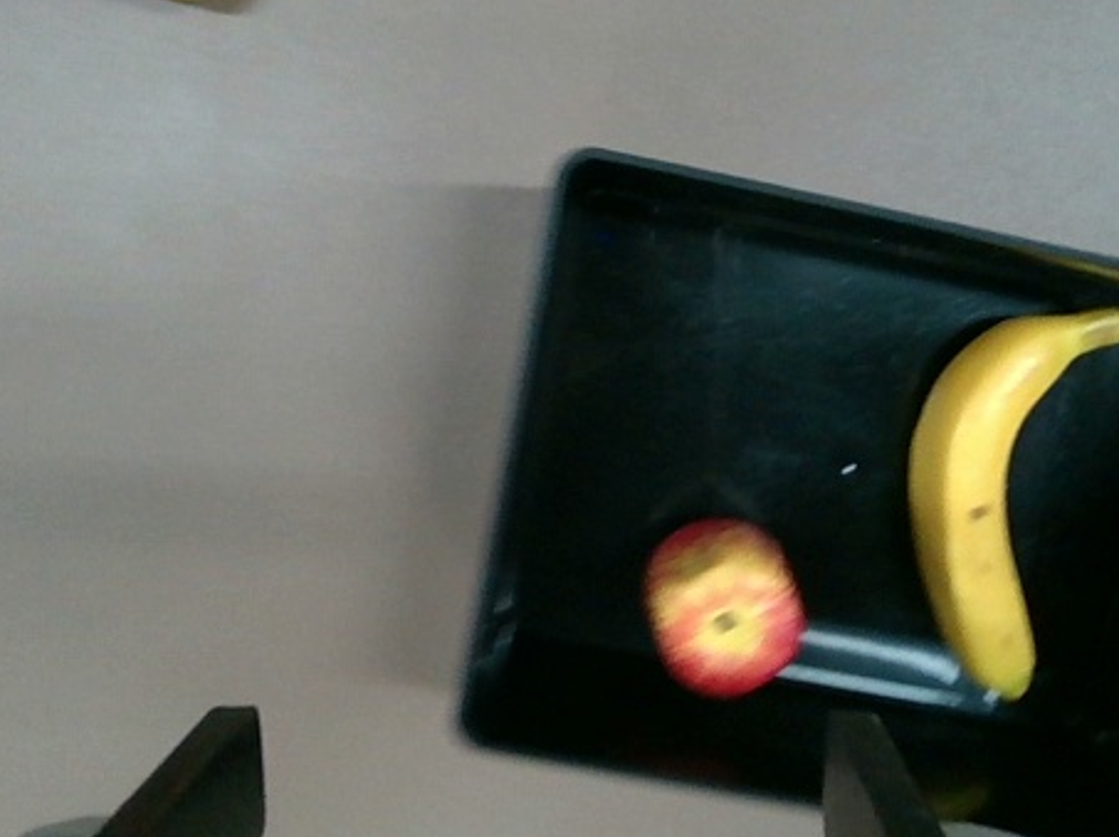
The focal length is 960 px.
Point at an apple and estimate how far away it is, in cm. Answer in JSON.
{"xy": [725, 606], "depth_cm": 41.3}
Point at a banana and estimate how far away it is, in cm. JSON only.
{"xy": [981, 401], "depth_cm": 42.2}
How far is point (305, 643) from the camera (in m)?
0.49
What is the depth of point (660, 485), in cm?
47.0
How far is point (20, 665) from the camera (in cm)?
49.0
